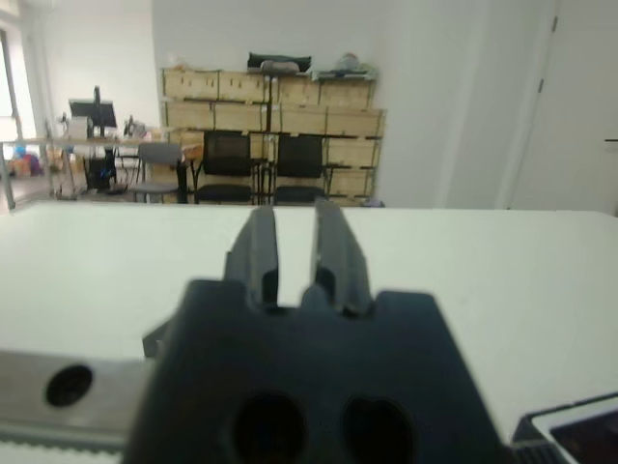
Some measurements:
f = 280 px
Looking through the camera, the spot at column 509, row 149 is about 2.47 meters away.
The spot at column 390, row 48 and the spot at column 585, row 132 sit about 1.63 meters from each other.
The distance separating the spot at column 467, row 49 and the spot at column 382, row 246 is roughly 2.73 meters.
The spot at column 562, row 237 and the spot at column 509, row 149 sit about 2.49 meters from each other.
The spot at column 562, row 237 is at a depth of 0.53 meters.
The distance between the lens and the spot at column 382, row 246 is 0.45 meters.
